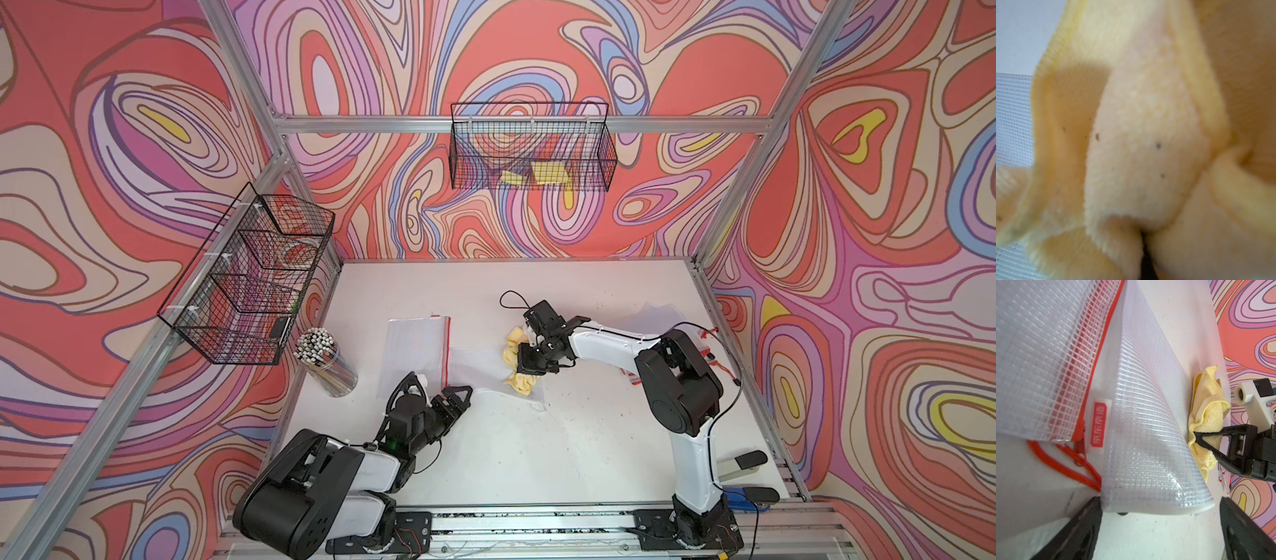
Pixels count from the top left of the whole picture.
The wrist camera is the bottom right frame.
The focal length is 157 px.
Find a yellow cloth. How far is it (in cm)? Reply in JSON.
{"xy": [1208, 406], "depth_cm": 21.2}
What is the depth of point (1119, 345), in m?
0.11
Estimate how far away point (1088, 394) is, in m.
0.09
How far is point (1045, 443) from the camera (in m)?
0.07
